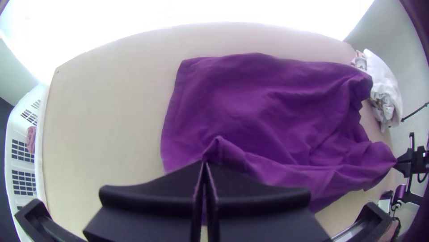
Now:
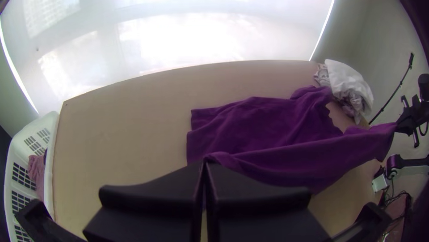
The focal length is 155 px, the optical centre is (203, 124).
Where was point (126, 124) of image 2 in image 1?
[118, 97]
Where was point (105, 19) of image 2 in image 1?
out of view
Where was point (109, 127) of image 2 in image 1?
[99, 101]
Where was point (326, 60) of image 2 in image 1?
[366, 50]
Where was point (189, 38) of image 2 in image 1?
out of view
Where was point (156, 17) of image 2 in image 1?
out of view
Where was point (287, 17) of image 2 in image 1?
out of view
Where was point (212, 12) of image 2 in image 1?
out of view
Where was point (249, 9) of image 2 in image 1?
out of view
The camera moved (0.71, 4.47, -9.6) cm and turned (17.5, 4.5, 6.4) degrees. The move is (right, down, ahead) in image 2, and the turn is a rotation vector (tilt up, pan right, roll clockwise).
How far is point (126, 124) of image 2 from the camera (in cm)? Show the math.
Match in image 1: (118, 97)
Lens distortion: too large to triangulate
Estimated depth: about 33.4 cm
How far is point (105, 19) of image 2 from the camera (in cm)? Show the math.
Match in image 1: out of view, so can't triangulate
Estimated depth: about 40.2 cm
